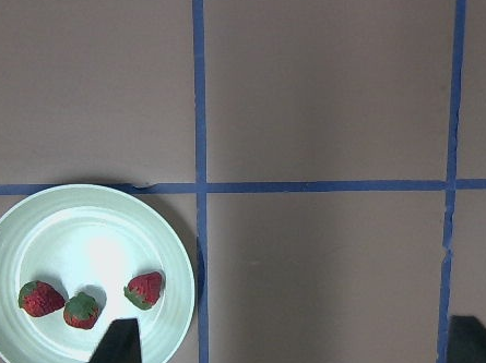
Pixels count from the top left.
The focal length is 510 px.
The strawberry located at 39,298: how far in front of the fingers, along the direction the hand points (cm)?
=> 28.1 cm
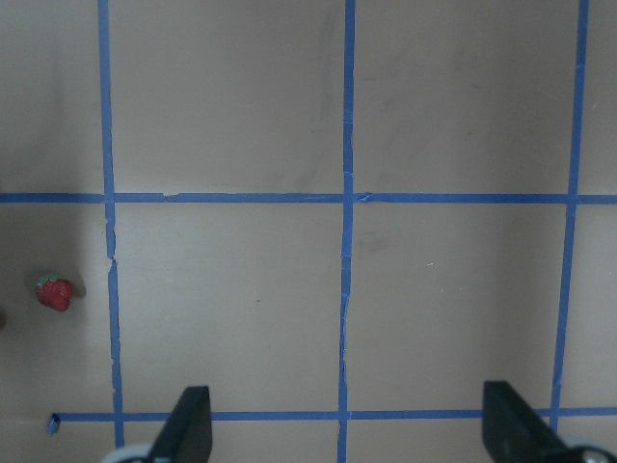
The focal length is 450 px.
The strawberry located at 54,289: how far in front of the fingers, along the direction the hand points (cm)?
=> 27.0 cm
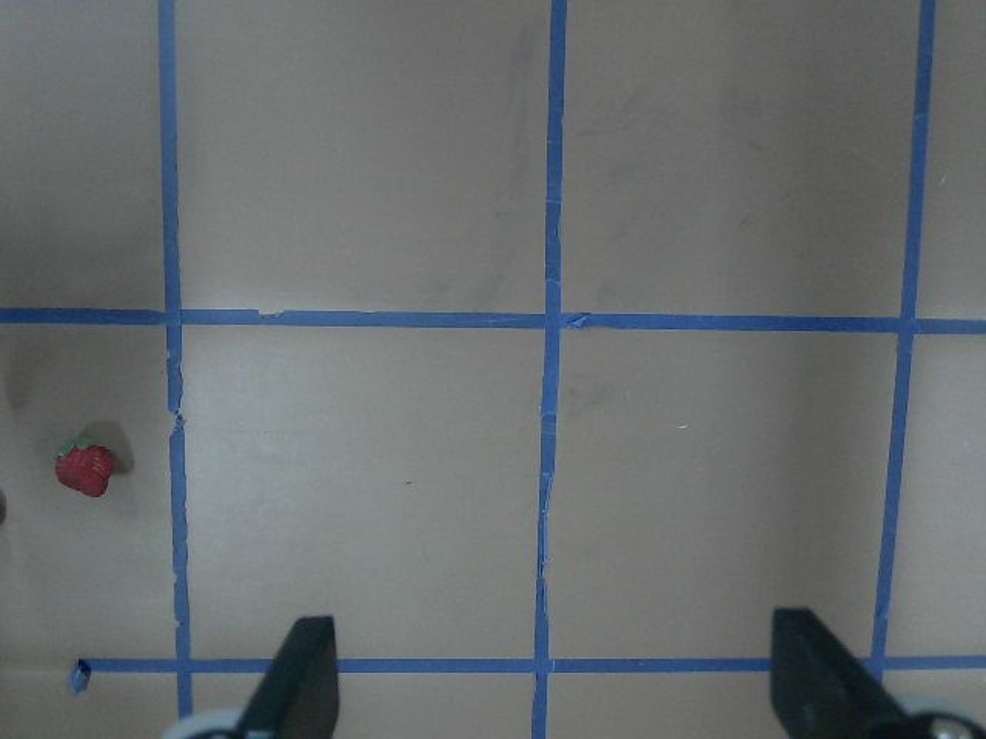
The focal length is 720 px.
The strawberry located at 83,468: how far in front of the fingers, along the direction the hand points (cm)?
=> 27.1 cm
